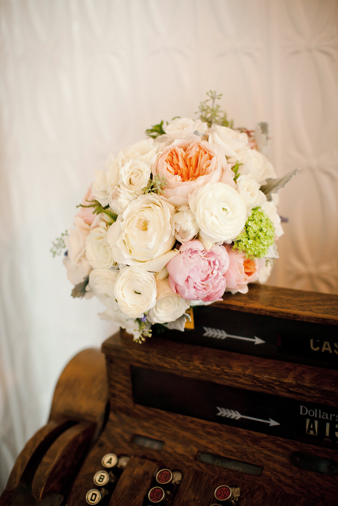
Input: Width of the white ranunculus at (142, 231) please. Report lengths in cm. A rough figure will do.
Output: approx. 8 cm
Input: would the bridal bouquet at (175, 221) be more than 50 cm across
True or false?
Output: false
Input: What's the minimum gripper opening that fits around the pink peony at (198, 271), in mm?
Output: approx. 65 mm
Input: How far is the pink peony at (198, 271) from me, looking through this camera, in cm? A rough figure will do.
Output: approx. 39 cm
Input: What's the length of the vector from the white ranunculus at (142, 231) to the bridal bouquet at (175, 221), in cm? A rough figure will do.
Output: approx. 4 cm
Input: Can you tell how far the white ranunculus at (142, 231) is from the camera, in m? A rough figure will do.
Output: approx. 0.40 m
